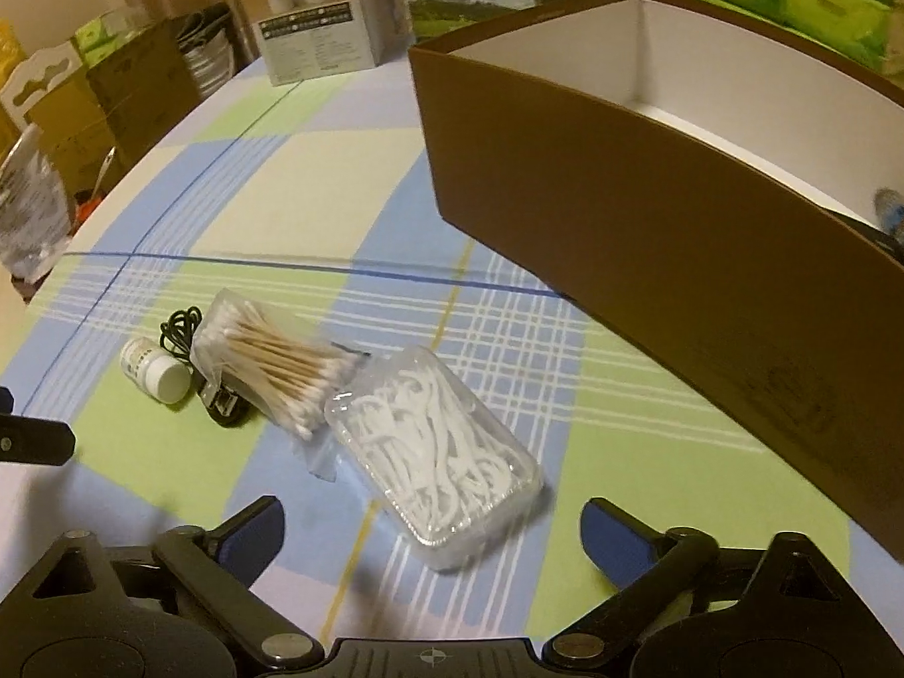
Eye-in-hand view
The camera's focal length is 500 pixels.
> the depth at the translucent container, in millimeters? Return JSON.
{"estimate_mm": 191}
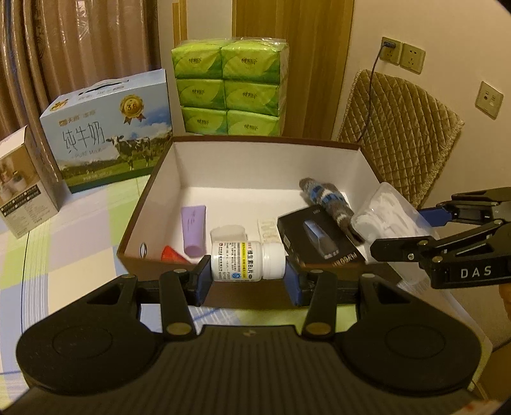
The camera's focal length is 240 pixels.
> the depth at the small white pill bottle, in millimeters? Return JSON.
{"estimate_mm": 142}
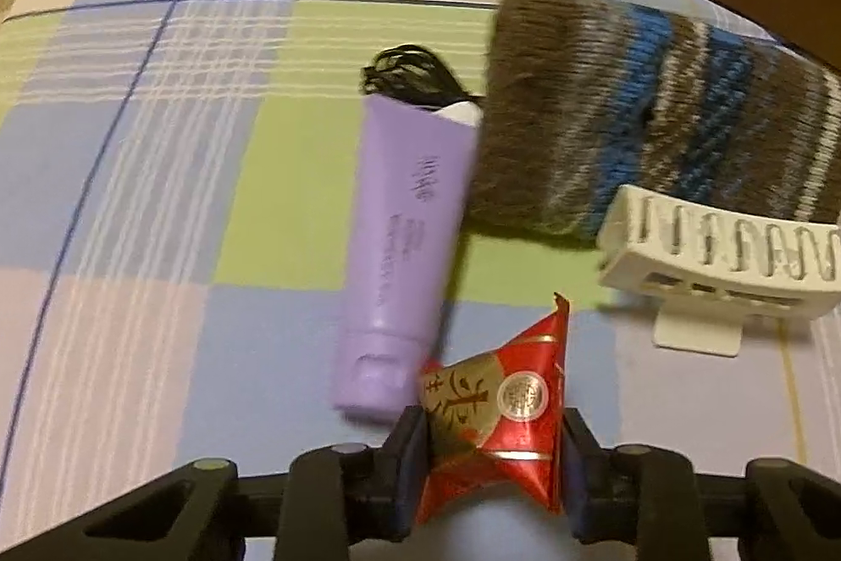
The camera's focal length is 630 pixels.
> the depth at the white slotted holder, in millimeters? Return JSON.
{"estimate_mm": 192}
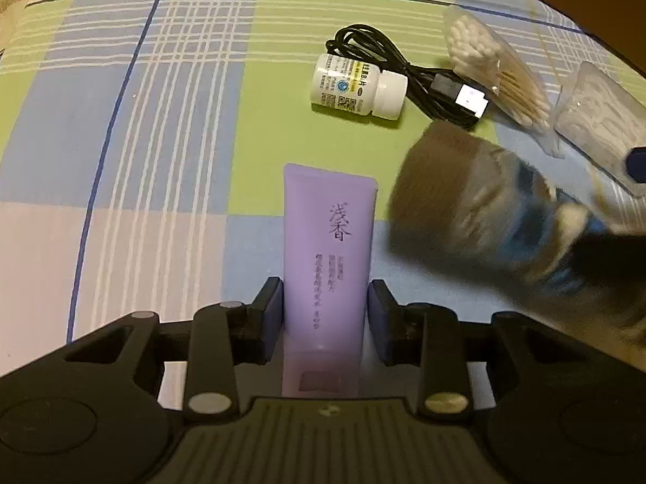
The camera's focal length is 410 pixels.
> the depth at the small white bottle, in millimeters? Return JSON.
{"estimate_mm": 196}
